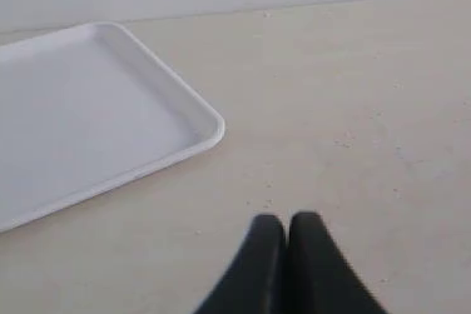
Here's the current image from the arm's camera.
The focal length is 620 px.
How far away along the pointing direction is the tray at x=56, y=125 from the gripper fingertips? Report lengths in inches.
about 14.1 inches
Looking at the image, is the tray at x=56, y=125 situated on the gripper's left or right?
left
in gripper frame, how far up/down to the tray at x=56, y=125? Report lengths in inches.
down 5.0 inches
